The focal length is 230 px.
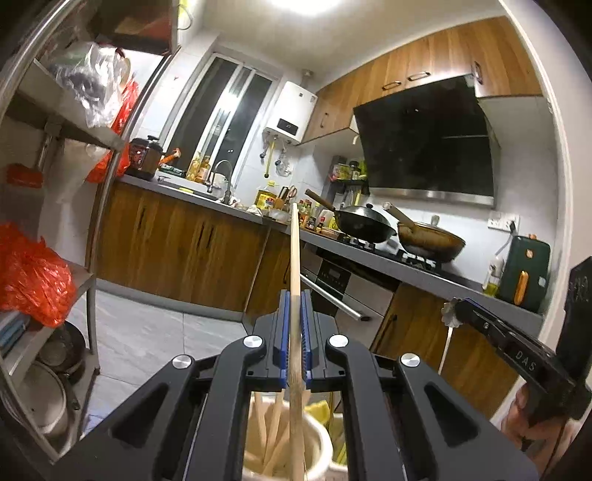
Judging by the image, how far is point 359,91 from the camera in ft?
4.252

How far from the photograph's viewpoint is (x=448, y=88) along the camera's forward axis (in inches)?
26.80

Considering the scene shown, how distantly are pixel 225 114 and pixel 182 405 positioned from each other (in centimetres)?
225.3

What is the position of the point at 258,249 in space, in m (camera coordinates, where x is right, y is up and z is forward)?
(-0.230, -0.049, 1.516)

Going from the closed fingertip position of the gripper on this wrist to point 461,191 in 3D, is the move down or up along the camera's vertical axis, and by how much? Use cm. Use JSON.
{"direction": "up", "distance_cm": 28.3}

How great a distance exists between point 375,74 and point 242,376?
1704 millimetres

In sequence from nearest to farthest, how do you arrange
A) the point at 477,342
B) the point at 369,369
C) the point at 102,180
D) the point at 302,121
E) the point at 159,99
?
the point at 369,369 → the point at 477,342 → the point at 102,180 → the point at 159,99 → the point at 302,121

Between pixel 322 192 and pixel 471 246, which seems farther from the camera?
pixel 322 192

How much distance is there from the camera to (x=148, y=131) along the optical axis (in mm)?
1353

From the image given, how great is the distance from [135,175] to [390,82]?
167.8 centimetres

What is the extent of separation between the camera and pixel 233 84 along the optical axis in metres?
1.778

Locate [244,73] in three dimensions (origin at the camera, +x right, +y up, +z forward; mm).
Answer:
(-484, 1689, 1787)

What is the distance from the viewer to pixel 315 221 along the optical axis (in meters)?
1.750

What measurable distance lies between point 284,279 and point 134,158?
3.930ft

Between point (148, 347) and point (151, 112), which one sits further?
point (151, 112)

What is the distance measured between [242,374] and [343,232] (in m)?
1.180

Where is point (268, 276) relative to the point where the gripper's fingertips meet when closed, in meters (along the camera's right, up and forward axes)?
(-0.145, -0.170, 1.219)

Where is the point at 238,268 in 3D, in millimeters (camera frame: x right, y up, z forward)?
(-361, -172, 1483)

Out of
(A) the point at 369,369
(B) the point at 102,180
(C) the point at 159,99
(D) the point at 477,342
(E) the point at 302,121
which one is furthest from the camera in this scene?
(E) the point at 302,121

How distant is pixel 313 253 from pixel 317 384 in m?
0.947

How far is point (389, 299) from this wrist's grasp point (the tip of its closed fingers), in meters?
0.559

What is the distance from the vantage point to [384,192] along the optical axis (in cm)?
137.9

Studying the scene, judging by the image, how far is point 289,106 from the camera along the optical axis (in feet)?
5.791

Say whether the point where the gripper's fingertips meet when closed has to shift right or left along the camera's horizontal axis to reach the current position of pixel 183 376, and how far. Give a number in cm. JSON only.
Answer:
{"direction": "left", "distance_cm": 3.6}

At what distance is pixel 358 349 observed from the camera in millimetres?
74

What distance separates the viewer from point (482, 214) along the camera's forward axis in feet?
2.648

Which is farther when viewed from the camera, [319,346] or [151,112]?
[151,112]
